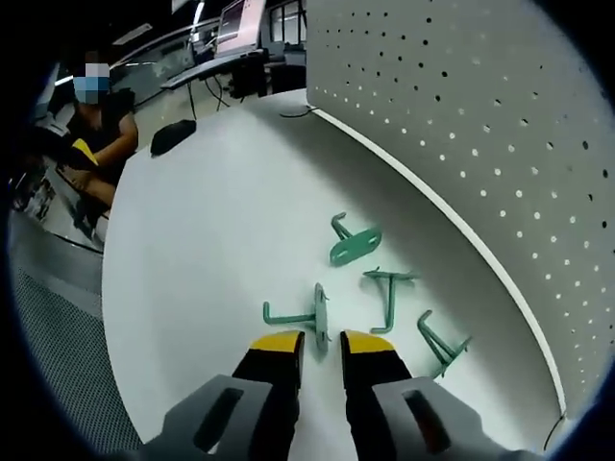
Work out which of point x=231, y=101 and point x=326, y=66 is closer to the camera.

point x=326, y=66

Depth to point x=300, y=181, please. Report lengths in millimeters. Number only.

202

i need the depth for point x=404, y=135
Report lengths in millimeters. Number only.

186

